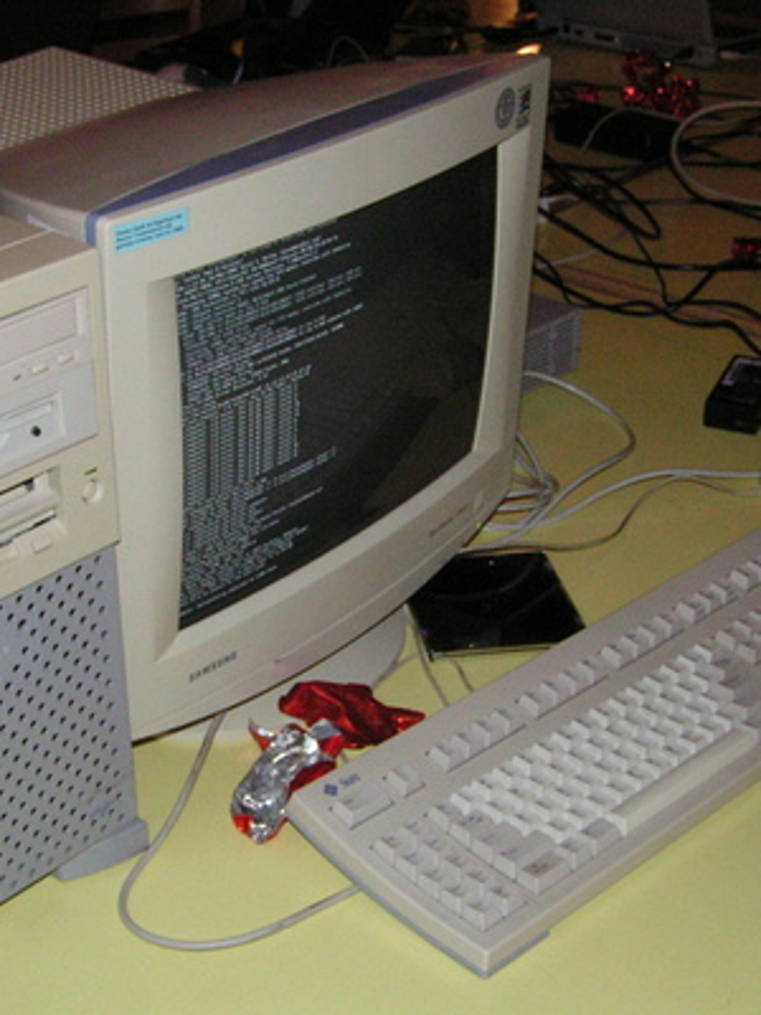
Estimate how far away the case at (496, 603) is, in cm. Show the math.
Endpoints: (409, 611), (572, 599)
True size ≈ 12.6 cm
Apparent size = sqrt((572 - 409)^2 + (611 - 599)^2) = 163 px
Focal length ≈ 1780 px
Depth = focal length * true size / apparent size = 1780 * 12.6 / 163 = 137.6 cm
